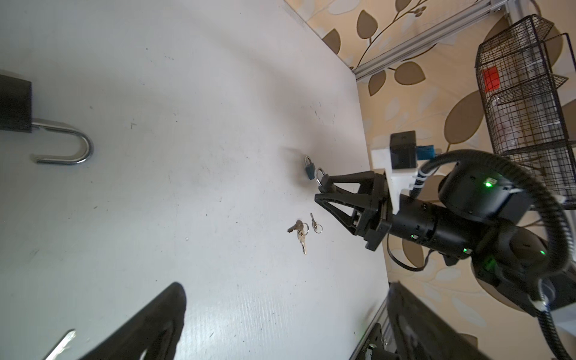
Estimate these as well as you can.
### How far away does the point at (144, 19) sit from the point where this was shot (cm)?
The camera is 20.7cm from the point at (144, 19).

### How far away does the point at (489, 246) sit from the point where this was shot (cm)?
The camera is 23.4cm from the point at (489, 246).

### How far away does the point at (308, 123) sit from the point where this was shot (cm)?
The camera is 42.5cm from the point at (308, 123).

